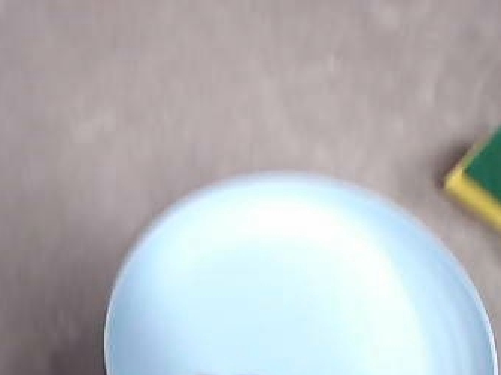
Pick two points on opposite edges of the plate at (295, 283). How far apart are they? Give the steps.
Real span ≈ 20.6 cm
Edge pixels: (106, 357), (492, 342)
Span in pixels = √((492 - 106)² + (357 - 342)²) = 386 px
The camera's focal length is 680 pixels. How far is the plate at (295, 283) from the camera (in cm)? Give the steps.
Distance = focal length · real span / span in pixels = 680 · 20.6 / 386 = 36.3 cm
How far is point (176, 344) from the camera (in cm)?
36.0
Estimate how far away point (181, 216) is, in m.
0.386
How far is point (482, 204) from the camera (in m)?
0.424
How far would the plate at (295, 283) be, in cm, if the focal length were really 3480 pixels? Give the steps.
Distance = focal length · real span / span in pixels = 3480 · 20.6 / 386 = 185.7 cm
